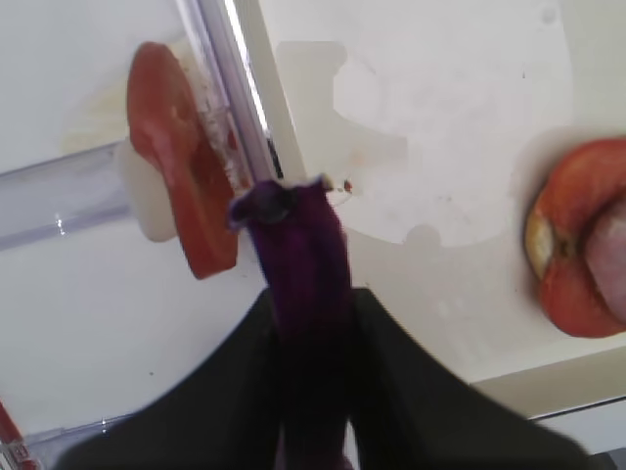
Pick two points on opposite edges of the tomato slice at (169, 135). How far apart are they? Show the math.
Physical size ≈ 8.3 cm
Endpoints: (136, 54), (224, 269)
Apparent size = √((224 − 136)² + (269 − 54)²) = 232 px
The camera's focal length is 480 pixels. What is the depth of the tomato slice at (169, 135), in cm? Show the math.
Distance = focal length × physical size ÷ apparent size = 480 × 8.3 ÷ 232 = 17.2 cm
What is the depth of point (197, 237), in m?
0.168
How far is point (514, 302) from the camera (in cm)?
24.3
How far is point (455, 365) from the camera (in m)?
0.254
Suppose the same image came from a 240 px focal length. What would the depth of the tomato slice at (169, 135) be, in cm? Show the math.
Distance = focal length × physical size ÷ apparent size = 240 × 8.3 ÷ 232 = 8.6 cm
